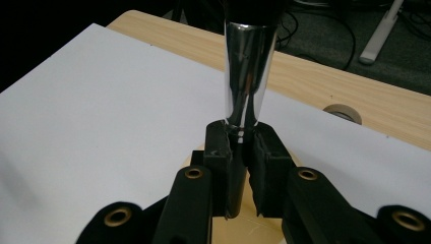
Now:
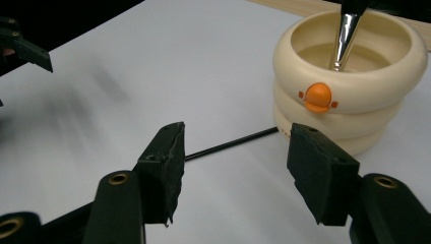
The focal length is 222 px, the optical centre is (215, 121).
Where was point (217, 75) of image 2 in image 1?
[140, 162]
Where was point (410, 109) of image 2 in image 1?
hidden
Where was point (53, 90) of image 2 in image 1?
out of view
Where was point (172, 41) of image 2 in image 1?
[90, 113]
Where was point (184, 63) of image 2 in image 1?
[105, 146]
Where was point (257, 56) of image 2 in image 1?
[181, 132]
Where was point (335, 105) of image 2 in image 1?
out of view
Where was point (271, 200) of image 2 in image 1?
out of view
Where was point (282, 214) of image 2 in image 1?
out of view
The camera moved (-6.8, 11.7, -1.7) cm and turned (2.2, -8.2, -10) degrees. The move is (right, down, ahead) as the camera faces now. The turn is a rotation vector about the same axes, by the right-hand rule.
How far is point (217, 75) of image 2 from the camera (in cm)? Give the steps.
Same point in image 1: (140, 162)
Lens distortion: small
Corrected for the turn = (140, 162) rotated by (-2.2, 8.2, 10) degrees = (167, 159)
Parallax in y = 159 - 75 = 84 px
Pixels from centre = 159 - 121 = 38 px
Depth = (focal length · move down - pixels from centre · move ahead) / parallax = (222 · 11.7 - 38 · (-1.7)) / 84 = (2597.4 - (-64.6)) / 84 = 2662 / 84 = 31.7 cm
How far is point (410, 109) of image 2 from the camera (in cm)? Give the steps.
Same point in image 1: hidden, so can't triangulate
Depth by eye ≈ 22.2 cm
